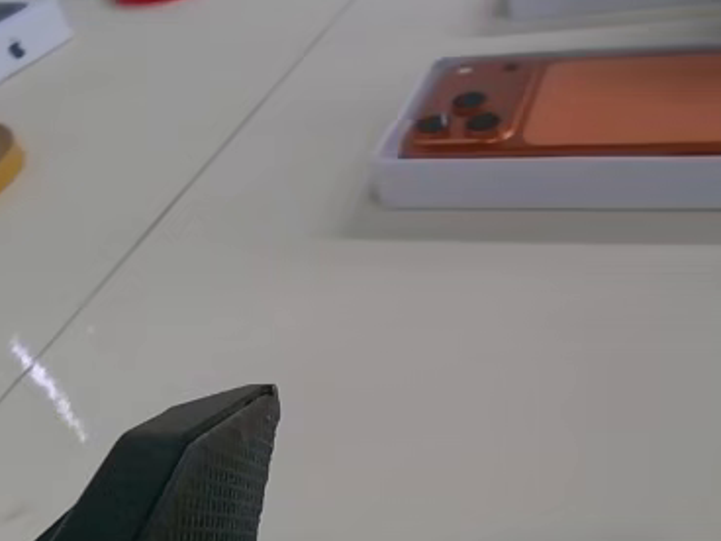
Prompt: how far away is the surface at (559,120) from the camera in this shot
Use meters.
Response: Approx. 0.277 m.

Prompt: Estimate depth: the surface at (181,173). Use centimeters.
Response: Approx. 36.0 cm.

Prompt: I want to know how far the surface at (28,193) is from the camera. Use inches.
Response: Approx. 15.0 in.

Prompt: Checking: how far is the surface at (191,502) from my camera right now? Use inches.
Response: Approx. 2.9 in.

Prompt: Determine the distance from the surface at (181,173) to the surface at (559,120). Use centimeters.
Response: Approx. 17.2 cm.

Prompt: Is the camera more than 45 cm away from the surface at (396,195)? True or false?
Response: False.

